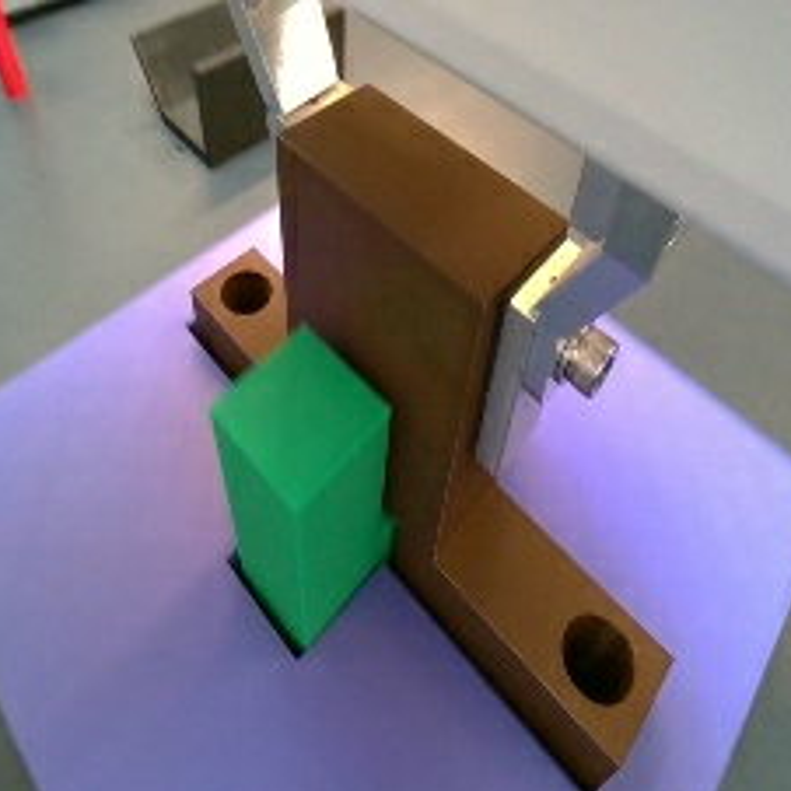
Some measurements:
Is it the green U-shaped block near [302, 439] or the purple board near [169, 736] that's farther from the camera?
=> The purple board
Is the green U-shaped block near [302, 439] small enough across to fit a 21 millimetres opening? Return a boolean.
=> False
